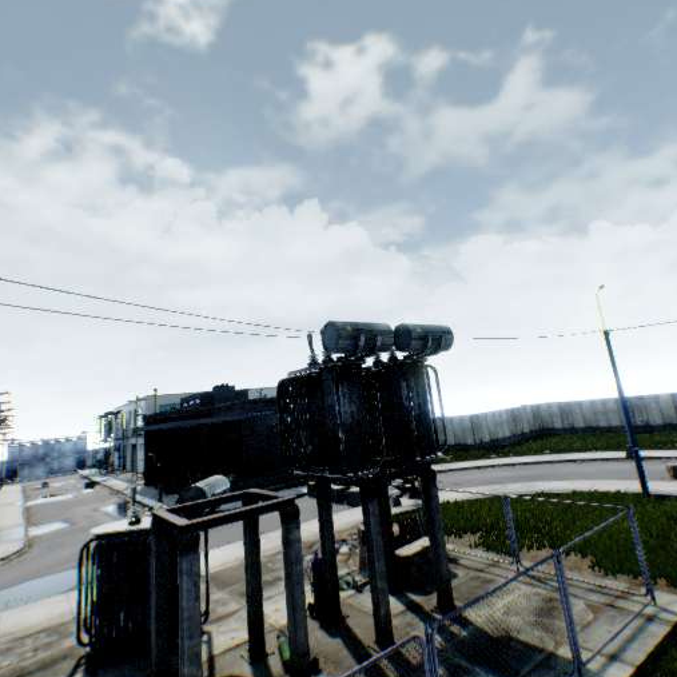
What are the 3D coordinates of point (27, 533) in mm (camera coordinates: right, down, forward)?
(-20397, 12739, 30410)

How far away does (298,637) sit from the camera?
9.24m

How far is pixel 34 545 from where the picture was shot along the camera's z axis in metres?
26.7

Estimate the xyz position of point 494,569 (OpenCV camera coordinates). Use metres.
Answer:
(4.96, 7.24, 13.81)

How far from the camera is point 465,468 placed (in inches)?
1317

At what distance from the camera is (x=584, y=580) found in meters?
11.8

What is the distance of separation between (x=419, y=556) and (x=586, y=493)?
11254mm

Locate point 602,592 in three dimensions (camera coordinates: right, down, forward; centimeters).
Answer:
(698, 664, 1142)

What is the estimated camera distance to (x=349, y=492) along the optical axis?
26.4 meters

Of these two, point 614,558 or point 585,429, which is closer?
point 614,558

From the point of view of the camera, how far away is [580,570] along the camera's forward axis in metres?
13.1

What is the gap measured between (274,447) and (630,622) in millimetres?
30747

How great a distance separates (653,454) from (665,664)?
25737 mm

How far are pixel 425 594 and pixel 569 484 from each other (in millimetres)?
15040

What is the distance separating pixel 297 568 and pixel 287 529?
81 centimetres

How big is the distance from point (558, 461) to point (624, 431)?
537 inches

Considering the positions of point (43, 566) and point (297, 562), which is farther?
point (43, 566)

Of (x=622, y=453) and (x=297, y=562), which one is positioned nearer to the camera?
(x=297, y=562)

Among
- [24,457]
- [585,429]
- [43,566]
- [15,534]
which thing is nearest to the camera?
[43,566]

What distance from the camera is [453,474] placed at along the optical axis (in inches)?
1265

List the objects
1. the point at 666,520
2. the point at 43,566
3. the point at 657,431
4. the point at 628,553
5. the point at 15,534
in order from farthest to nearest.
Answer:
the point at 657,431 > the point at 15,534 > the point at 43,566 > the point at 666,520 > the point at 628,553

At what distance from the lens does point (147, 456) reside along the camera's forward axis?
154ft

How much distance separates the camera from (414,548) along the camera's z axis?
1410cm
